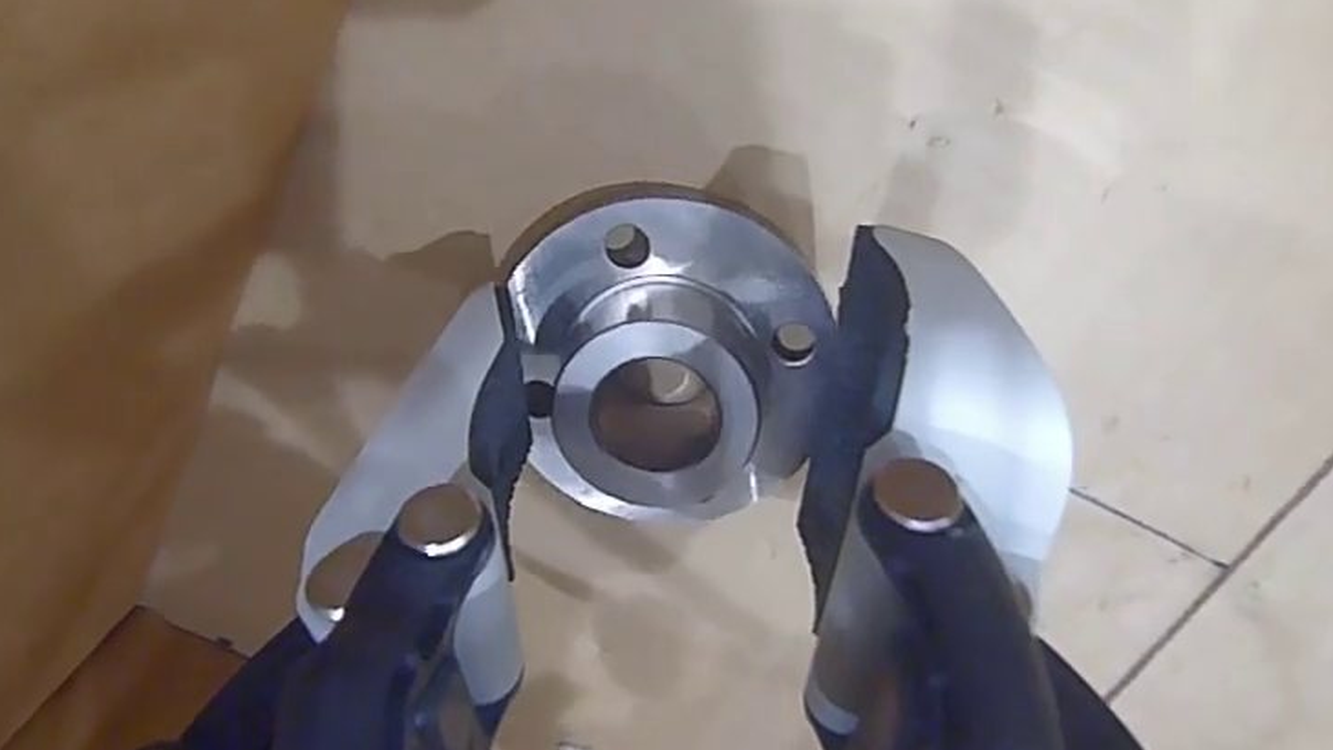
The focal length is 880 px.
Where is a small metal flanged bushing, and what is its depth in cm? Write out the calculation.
Position in the image: (675, 330)
Edge pixels: (651, 190), (700, 517)
Size in pixels = sqrt((700 - 651)^2 + (517 - 190)^2) = 331 px
True size ≈ 4.3 cm
Depth = focal length * true size / size in pixels = 880 * 4.3 / 331 = 11.4 cm
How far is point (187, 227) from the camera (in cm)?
11.5
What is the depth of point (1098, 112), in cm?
12.6
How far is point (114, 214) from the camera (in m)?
0.097
